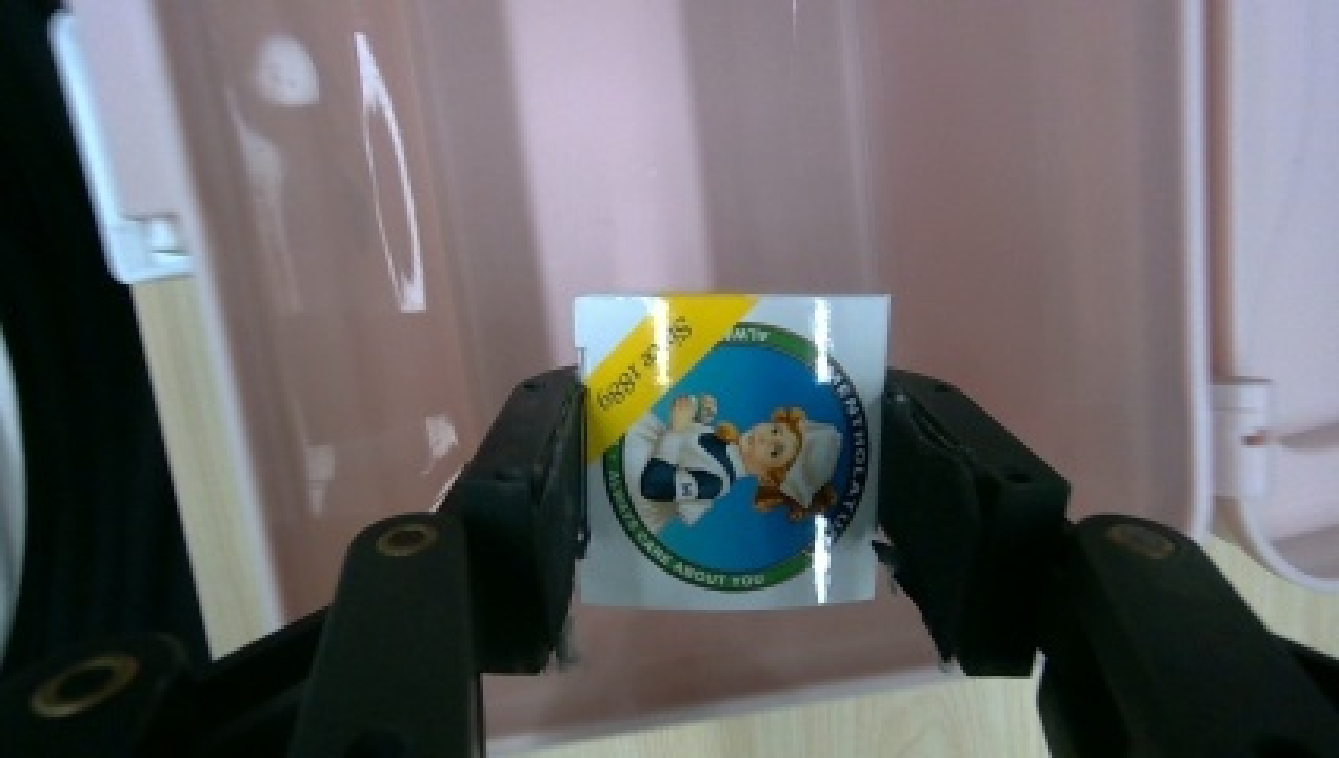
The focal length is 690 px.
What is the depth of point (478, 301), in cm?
22.3
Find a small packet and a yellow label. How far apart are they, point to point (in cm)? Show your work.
Small packet: at (731, 380), depth ~ 9.8 cm
Yellow label: at (677, 336), depth ~ 9.8 cm
Offset in the image plane ~ 1.0 cm
Depth offset = 9.8 - 9.8 = 0.0 cm
Straight-line distance = sqrt(offset in the image plane**2 + depth offset**2) = sqrt(1.0**2 + 0.0**2) = 1.0 cm
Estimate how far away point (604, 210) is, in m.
0.224
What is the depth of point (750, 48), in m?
0.219
